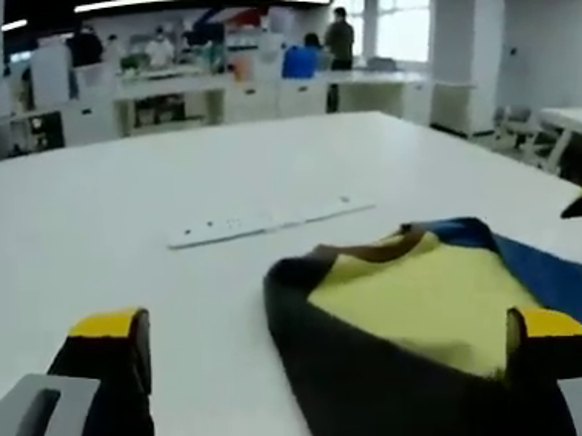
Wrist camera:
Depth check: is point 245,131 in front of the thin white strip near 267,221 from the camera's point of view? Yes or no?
no
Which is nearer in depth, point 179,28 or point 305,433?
point 305,433
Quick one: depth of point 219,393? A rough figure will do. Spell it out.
twenty-one centimetres
